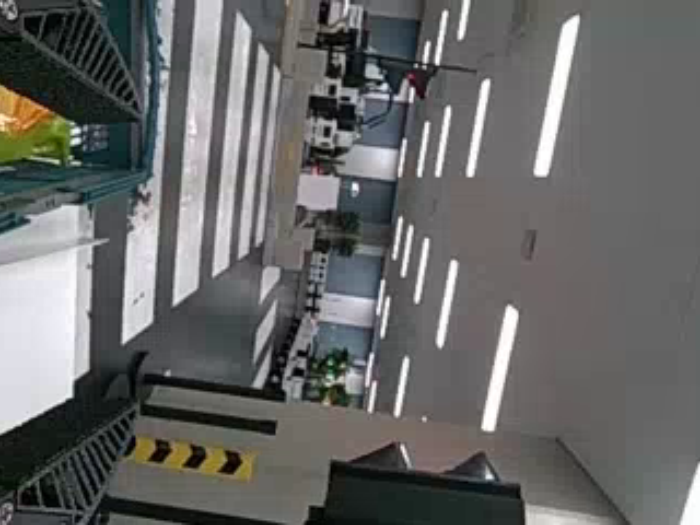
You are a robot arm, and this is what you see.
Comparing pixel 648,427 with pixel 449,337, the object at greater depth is pixel 449,337.
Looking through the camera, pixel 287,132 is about 22.5 feet away.
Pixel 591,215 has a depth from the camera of 10.6 feet.
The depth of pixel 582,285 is 10.5 feet.
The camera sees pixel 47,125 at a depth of 1.2 feet.
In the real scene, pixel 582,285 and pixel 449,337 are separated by 10.9 feet, point to point.
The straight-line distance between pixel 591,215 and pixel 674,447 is 5.0 feet.
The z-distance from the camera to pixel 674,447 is 7.2 feet.
